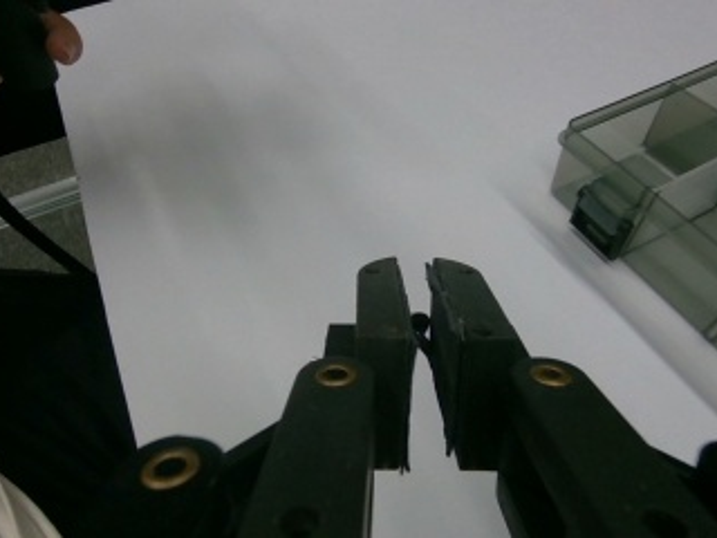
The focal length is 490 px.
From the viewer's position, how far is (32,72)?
0.760ft

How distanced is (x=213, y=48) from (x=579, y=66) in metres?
0.249

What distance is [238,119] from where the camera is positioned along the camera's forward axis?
29.5 cm

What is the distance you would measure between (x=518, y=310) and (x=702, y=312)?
0.069 m

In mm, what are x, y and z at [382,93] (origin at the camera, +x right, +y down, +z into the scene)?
(15, -110, 303)

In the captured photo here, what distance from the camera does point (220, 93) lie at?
12.33 inches

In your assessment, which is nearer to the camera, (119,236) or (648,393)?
(648,393)

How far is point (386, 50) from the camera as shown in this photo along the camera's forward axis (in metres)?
0.332

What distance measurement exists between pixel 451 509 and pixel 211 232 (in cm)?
16.5

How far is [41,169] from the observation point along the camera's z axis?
122.5 centimetres

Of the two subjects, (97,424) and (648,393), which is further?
(97,424)

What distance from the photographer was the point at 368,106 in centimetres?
29.5

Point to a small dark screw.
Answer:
(417,326)

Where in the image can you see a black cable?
[12, 225]

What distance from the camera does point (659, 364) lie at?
18.4 centimetres

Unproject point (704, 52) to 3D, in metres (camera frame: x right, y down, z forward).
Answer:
(0.226, -0.141, 0.309)

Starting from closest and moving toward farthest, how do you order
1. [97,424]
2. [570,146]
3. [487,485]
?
[487,485] → [570,146] → [97,424]

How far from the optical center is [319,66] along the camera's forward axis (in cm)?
32.5

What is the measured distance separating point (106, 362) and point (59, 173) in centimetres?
111.5
